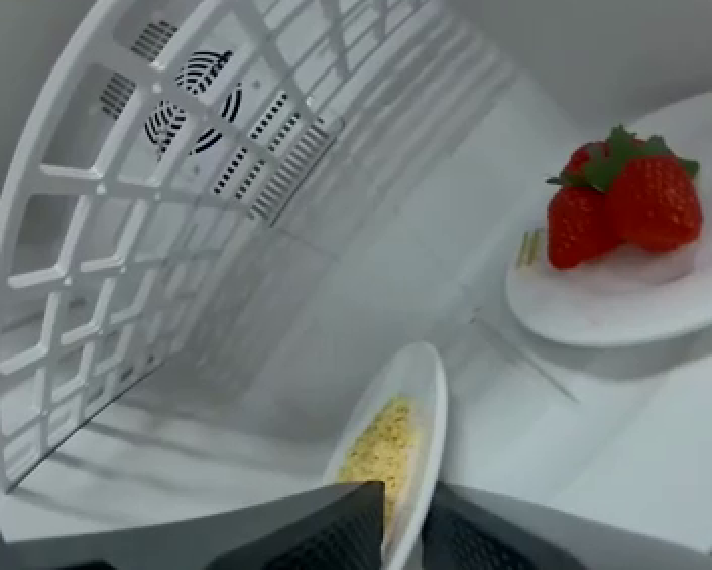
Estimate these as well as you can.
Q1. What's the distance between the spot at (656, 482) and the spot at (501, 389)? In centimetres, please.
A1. Somewhere around 7.5 centimetres.

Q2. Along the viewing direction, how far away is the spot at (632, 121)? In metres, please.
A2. The spot at (632, 121) sits about 0.134 metres away.

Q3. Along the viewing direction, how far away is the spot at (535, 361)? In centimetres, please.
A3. The depth is 10.9 centimetres.

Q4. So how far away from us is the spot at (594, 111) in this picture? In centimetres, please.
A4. 16.5 centimetres or so.

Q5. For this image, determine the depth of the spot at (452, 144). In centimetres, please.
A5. The depth is 21.0 centimetres.

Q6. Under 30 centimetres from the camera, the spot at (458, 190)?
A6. Yes.

